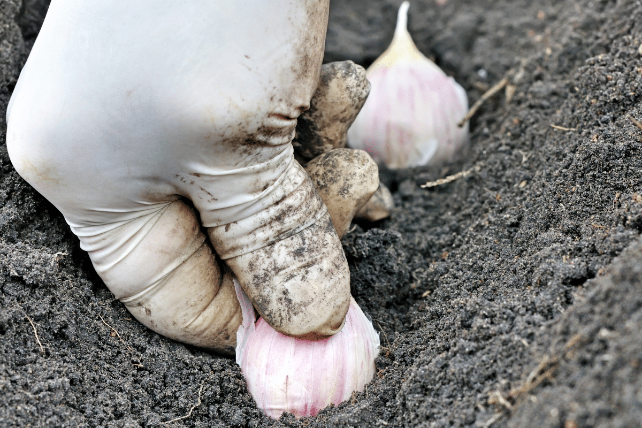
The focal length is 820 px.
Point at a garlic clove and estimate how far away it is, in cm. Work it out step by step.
Location: (304, 363)
Edges: (237, 363), (373, 362)
Size in the image = sqrt((373 - 237)^2 + (363 - 362)^2) = 136 px
True size ≈ 2.5 cm
Depth = focal length * true size / size in the image = 820 * 2.5 / 136 = 15.1 cm
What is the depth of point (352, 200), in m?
0.162
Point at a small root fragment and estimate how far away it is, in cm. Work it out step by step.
Location: (451, 177)
Edges: (421, 187), (481, 167)
Size in the image = sqrt((481 - 421)^2 + (187 - 167)^2) = 63 px
True size ≈ 1.5 cm
Depth = focal length * true size / size in the image = 820 * 1.5 / 63 = 19.5 cm
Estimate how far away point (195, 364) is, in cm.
15.4
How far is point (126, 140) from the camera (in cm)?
13.6
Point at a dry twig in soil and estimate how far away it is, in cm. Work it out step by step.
Location: (483, 100)
Edges: (458, 125), (507, 77)
Size in the image = sqrt((507 - 458)^2 + (125 - 77)^2) = 69 px
True size ≈ 1.8 cm
Depth = focal length * true size / size in the image = 820 * 1.8 / 69 = 21.4 cm
